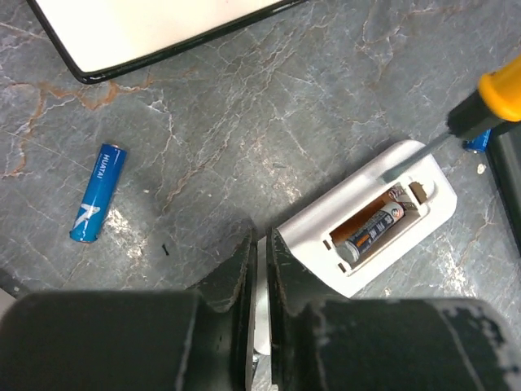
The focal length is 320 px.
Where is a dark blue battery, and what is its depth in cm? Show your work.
Location: (85, 230)
Edges: (81, 241), (116, 146)
Apparent size = sqrt((116 - 81)^2 + (241 - 146)^2) = 101 px
True size ≈ 4.3 cm
Depth = focal length * true size / apparent size = 320 * 4.3 / 101 = 13.6 cm
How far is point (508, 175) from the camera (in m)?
0.19
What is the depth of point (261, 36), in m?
0.15
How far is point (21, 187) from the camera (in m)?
0.13
